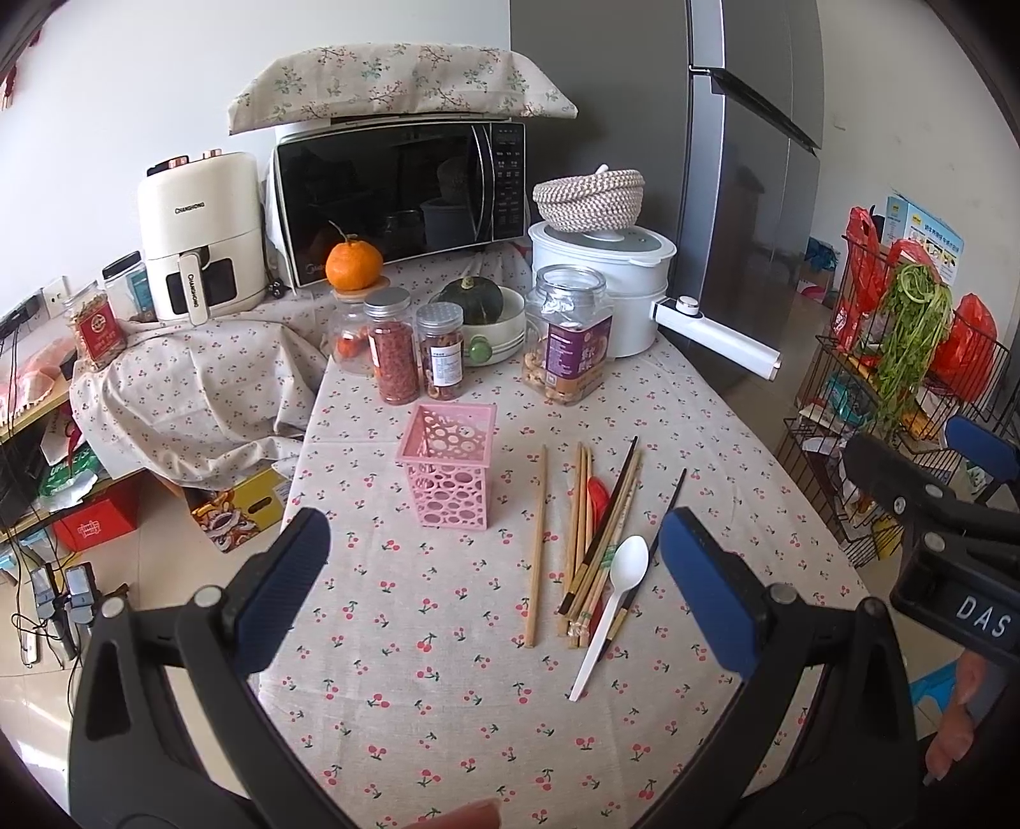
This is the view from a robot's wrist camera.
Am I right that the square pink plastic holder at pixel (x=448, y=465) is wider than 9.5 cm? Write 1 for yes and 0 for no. 0
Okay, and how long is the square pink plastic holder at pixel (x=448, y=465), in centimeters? 12.0
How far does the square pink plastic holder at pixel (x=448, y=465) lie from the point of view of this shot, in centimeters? 30.6
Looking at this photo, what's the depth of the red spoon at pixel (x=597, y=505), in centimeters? 37.9
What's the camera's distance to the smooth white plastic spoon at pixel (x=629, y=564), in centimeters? 31.3
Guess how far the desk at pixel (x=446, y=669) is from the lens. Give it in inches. 10.0
